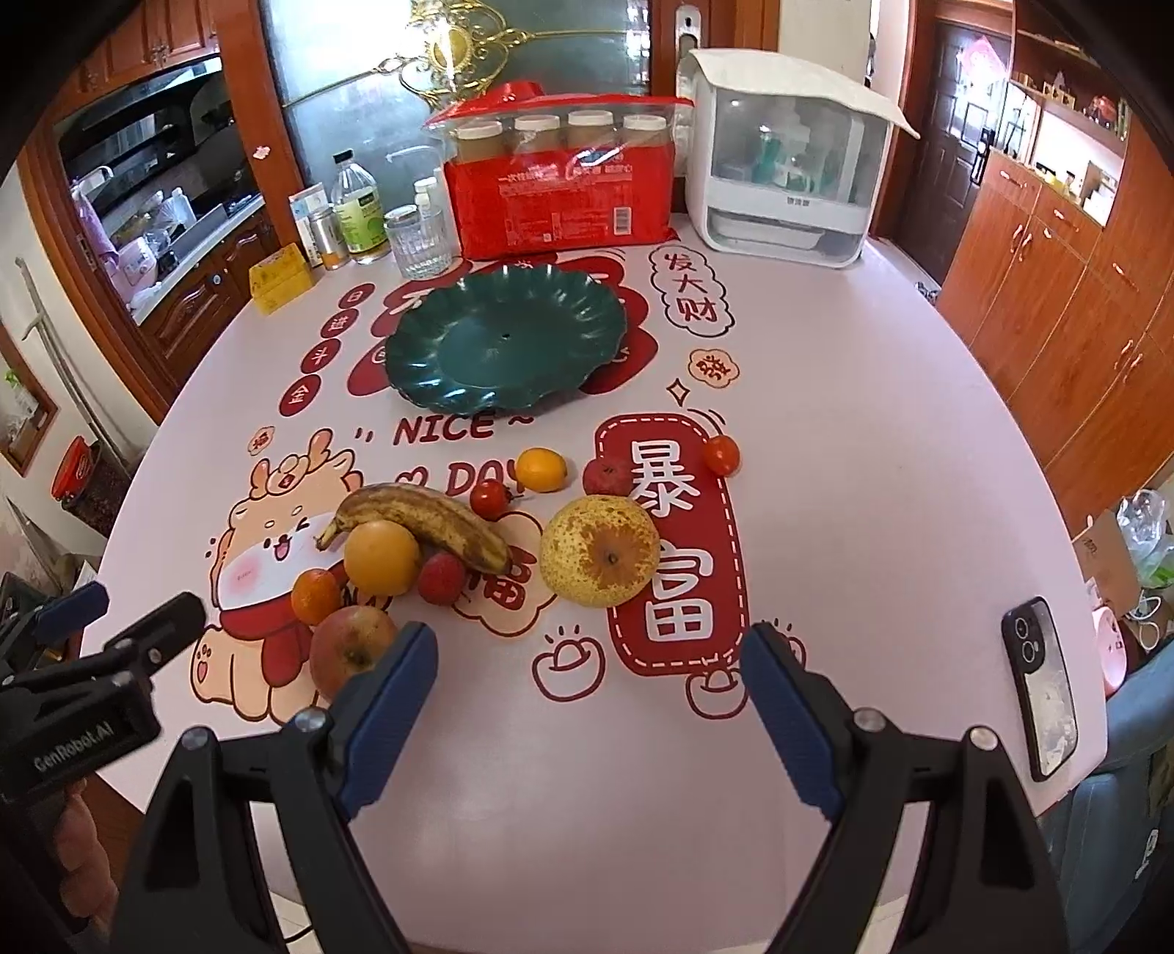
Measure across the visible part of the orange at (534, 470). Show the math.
Physical size ≈ 3.7 cm
Edges: (515, 470), (566, 470)
Apparent size = 566 - 515 = 51 px
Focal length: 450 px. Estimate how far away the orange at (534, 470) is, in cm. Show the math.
Depth = focal length × physical size / apparent size = 450 × 3.7 / 51 = 32.6 cm
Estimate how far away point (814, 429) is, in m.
0.357
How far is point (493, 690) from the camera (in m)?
0.256
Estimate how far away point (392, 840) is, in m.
0.201
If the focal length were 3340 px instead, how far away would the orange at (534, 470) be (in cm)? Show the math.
Depth = focal length × physical size / apparent size = 3340 × 3.7 / 51 = 242.3 cm
